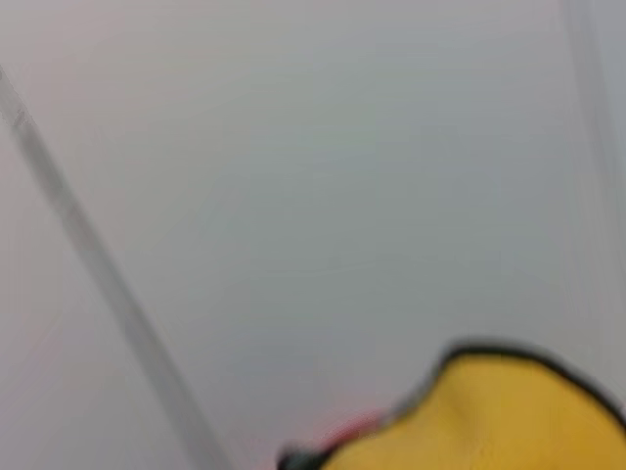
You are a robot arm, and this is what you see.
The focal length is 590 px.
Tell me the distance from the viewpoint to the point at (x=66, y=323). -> The photo places the point at (x=66, y=323) at a depth of 33.3 centimeters.
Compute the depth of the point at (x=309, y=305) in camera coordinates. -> Measured from the camera, the point at (x=309, y=305) is 36.2 centimeters away.
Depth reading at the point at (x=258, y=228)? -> In camera coordinates, the point at (x=258, y=228) has a depth of 34.3 centimeters.
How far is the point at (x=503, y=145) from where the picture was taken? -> Relative to the camera, the point at (x=503, y=145) sits at a depth of 34.7 centimeters.
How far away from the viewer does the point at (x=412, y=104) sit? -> Measured from the camera, the point at (x=412, y=104) is 33.7 centimeters away.
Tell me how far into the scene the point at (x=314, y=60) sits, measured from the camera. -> From the viewpoint of this photo, the point at (x=314, y=60) is 32.2 centimeters away.
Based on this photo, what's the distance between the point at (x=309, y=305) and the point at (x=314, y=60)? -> Taking depth into account, the point at (x=309, y=305) and the point at (x=314, y=60) are 14.3 centimeters apart.
